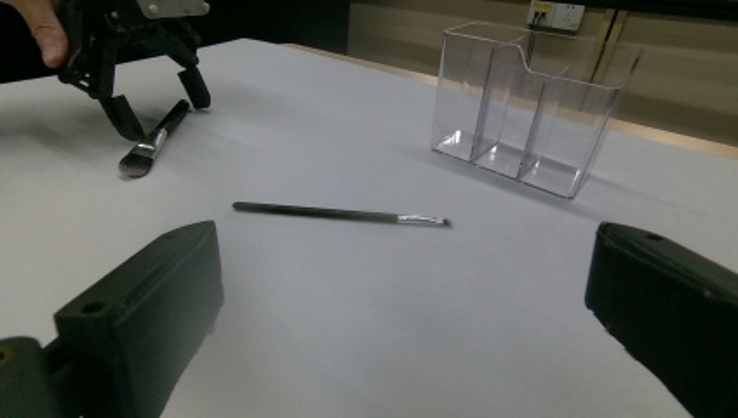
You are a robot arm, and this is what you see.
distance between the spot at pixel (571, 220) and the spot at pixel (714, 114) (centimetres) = 134.5
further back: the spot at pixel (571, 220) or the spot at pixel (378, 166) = spot at pixel (378, 166)
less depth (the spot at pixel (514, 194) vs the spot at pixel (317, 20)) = spot at pixel (514, 194)
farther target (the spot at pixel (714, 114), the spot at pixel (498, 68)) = spot at pixel (714, 114)
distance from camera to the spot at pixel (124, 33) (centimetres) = 31.3
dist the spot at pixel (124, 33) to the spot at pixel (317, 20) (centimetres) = 111.5
